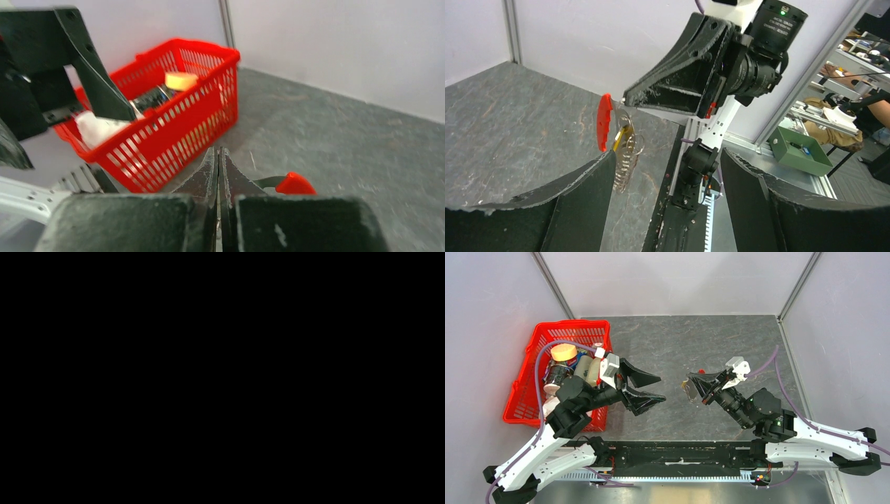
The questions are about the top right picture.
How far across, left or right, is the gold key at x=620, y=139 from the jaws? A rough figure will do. Approximately 5 centimeters to the left.
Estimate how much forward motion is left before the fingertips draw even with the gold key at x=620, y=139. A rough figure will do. About 5 centimeters, forward only.
